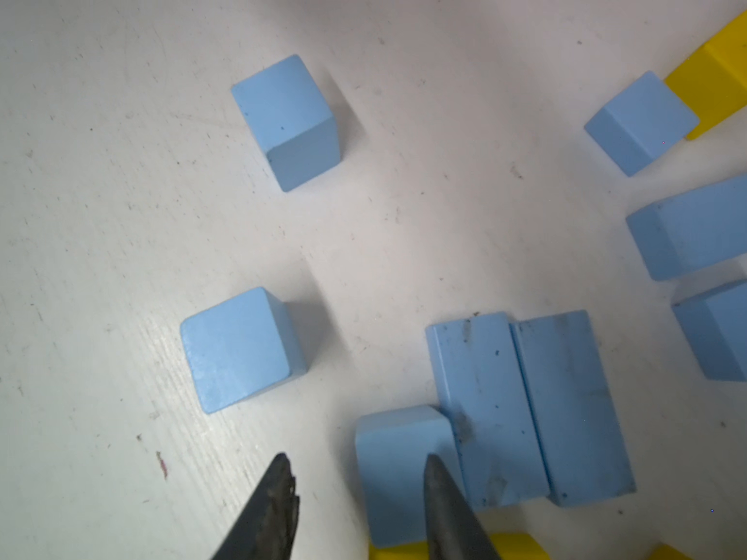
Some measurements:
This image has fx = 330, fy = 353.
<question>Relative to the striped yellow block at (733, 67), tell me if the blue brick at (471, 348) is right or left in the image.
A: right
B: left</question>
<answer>B: left</answer>
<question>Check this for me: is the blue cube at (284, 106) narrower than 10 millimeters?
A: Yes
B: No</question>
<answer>B: No</answer>
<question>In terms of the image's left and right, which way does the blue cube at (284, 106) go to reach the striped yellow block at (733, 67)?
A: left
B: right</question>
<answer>B: right</answer>
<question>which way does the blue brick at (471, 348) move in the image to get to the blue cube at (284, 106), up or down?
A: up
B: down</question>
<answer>A: up</answer>
